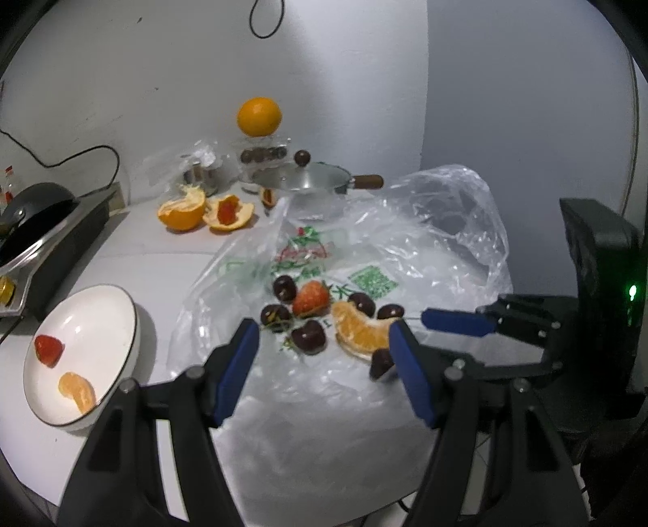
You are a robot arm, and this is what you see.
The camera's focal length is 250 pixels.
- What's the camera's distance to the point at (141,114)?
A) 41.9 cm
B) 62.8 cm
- A
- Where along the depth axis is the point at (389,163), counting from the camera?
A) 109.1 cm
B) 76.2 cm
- B
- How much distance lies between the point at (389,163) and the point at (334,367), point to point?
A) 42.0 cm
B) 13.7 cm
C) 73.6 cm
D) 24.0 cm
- C
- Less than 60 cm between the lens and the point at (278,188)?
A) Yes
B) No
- A
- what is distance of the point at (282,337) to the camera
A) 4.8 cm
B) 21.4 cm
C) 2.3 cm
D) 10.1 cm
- B
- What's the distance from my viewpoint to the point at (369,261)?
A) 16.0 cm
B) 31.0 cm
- B
